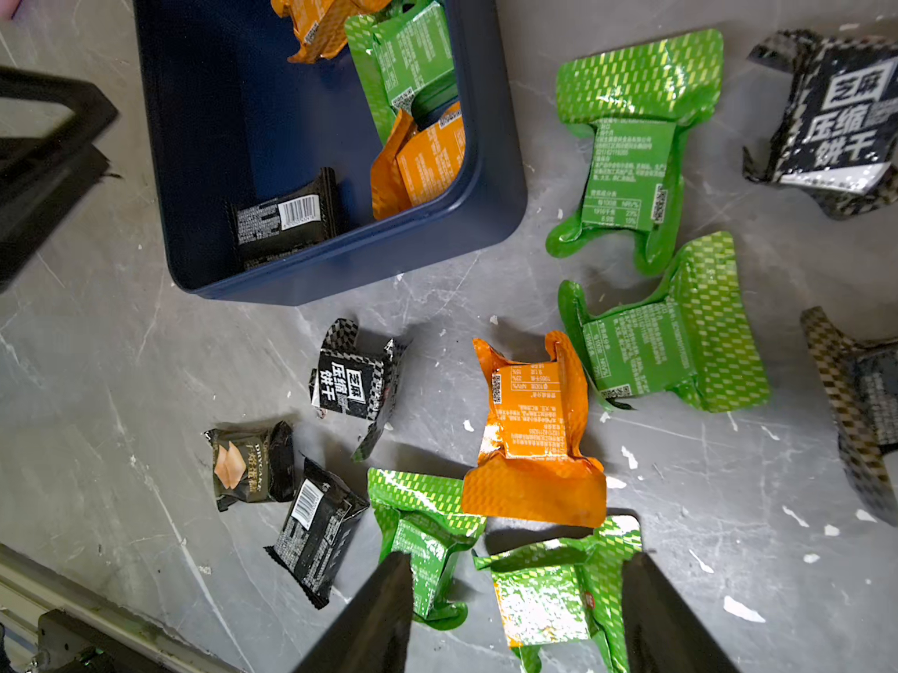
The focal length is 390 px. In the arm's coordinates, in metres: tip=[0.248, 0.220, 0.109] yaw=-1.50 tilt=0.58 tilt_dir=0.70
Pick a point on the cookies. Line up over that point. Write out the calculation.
Cookies: at (532, 434)
Spot straight below the gripper: (582, 465)
Gap right in the picture: about -0.022 m
Gap up in the picture: about 0.013 m
Picture right, in the arm's axes = (cos(yaw), sin(yaw)) = (cos(-1.50), sin(-1.50)) = (0.071, -0.997)
Picture up, in the arm's axes = (-sin(yaw), cos(yaw)) = (0.997, 0.071)
Move = gap right * picture right + gap up * picture up = -0.022 * (0.071, -0.997) + 0.013 * (0.997, 0.071) = (0.011, 0.023) m
New position = tip + move = (0.248, 0.220) + (0.011, 0.023) = (0.259, 0.243) m
Length of the move = sqrt(0.011^2 + 0.023^2) = 0.025 m
Lined up to begin with (within 0.02 m)? 0.025 >= 0.02, so no
